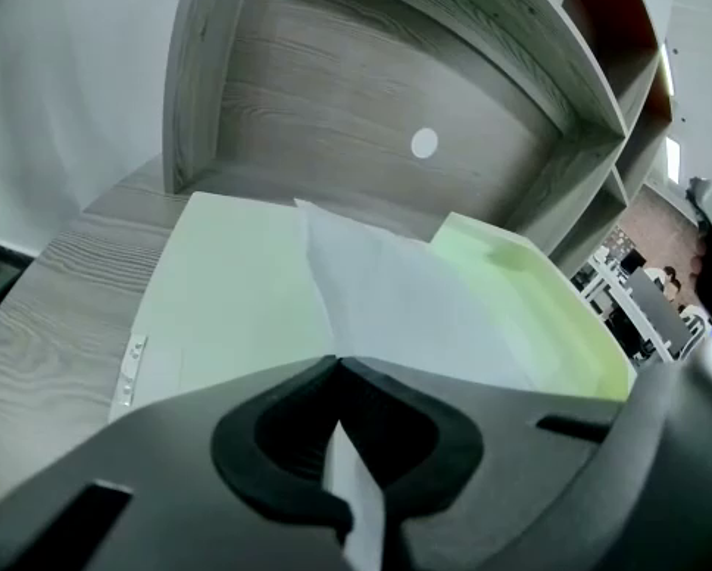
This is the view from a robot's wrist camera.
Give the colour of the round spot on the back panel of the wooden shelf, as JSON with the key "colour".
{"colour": "white"}

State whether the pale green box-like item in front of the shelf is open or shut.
It is open.

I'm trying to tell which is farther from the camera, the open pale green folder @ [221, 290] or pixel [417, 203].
pixel [417, 203]

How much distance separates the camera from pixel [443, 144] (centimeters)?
30.7

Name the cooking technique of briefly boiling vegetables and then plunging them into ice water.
Blanching

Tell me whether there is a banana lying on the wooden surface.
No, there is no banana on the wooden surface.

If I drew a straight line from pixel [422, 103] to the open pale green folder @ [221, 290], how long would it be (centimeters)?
34.8

